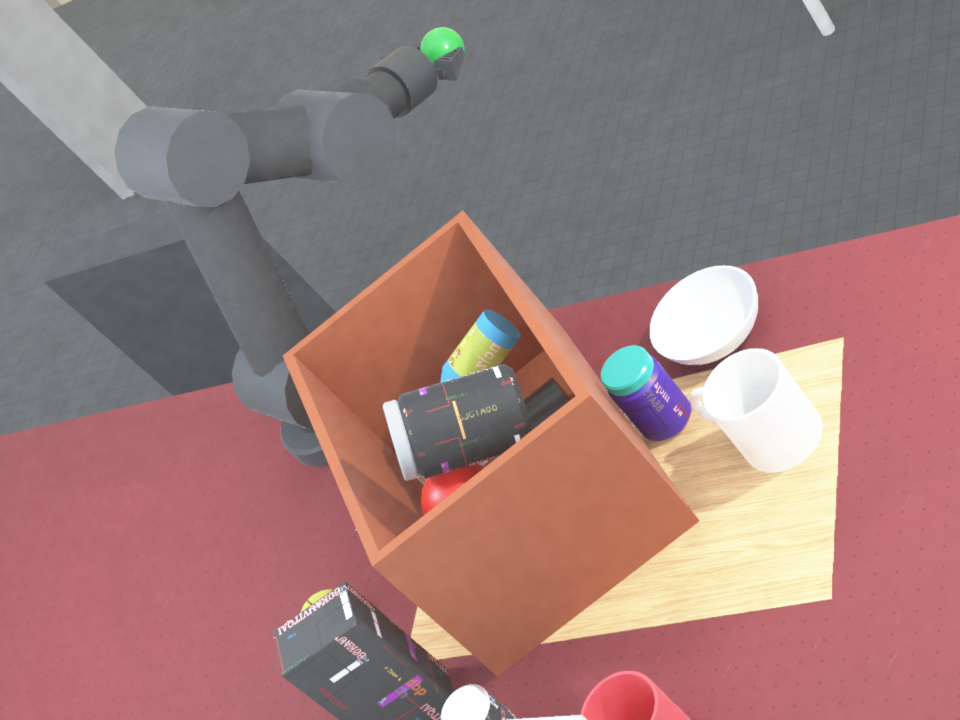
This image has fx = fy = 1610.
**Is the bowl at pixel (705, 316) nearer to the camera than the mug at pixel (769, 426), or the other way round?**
mug

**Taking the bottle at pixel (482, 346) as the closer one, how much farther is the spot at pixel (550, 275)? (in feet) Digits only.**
4.9

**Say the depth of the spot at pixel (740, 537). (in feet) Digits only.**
5.2

